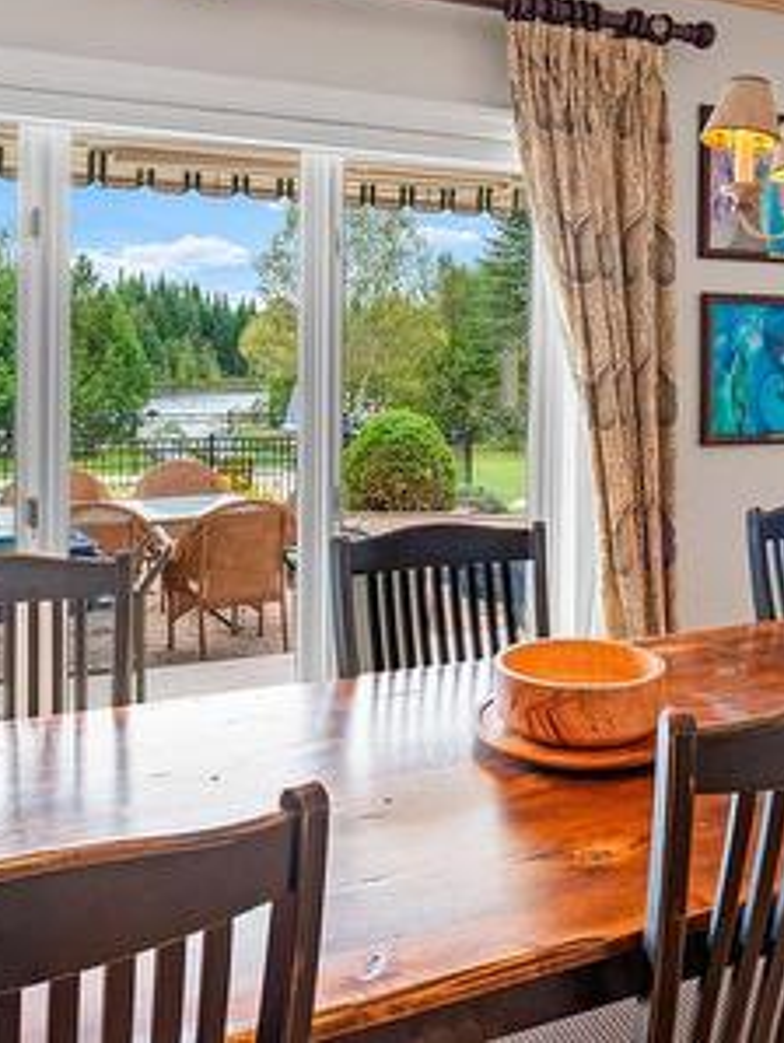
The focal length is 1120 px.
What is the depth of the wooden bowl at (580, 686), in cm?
167.9
